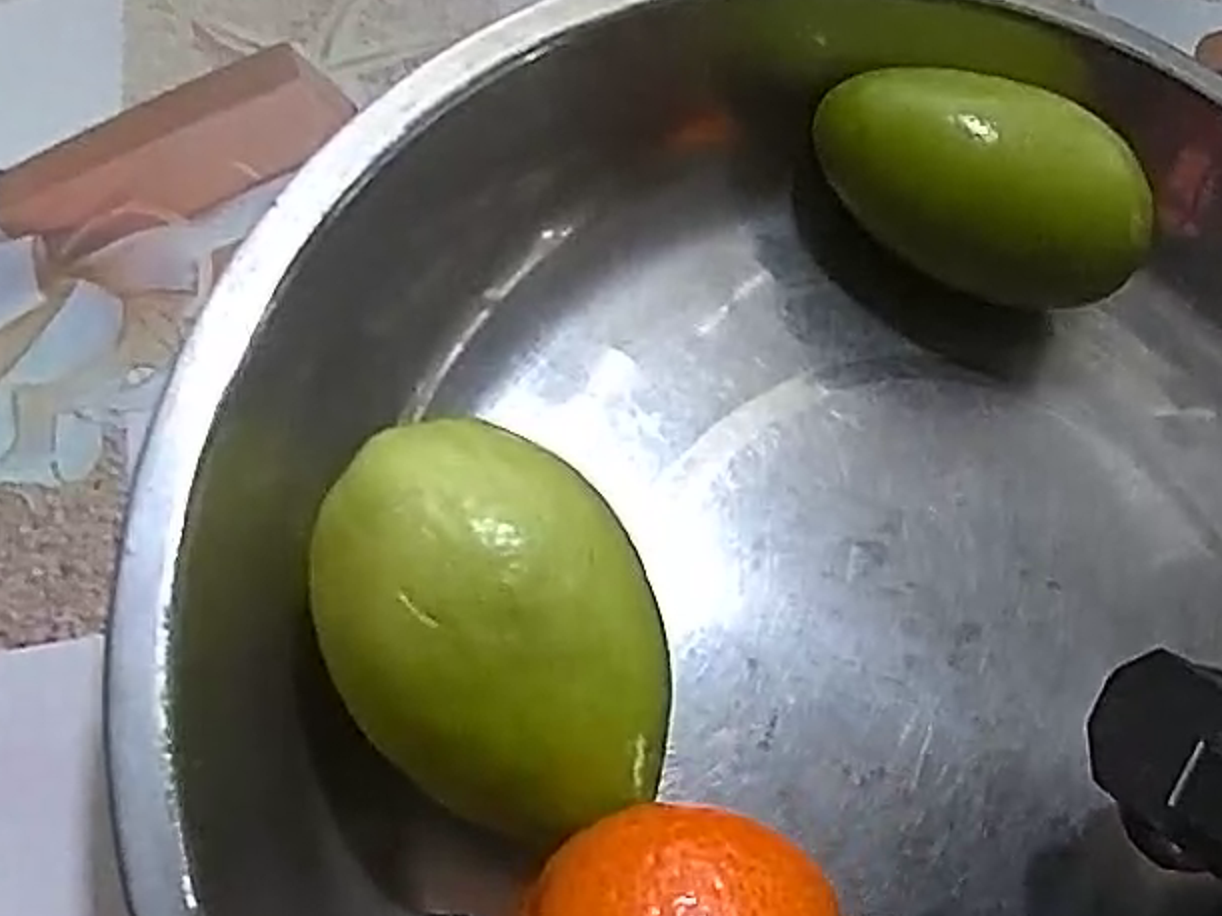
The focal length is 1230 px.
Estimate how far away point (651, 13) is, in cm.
16.4
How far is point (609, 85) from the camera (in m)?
0.167
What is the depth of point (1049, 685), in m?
0.181
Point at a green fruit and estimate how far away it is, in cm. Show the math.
Position in the image: (491, 631)
Opposite edges: (340, 694), (639, 558)
Size in the image = sqrt((639 - 340)**2 + (694 - 558)**2) = 328 px
Real size ~ 3.7 cm
Distance = focal length * real size / size in the image = 1230 * 3.7 / 328 = 13.9 cm
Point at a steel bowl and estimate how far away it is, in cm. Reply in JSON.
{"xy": [913, 513], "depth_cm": 18.5}
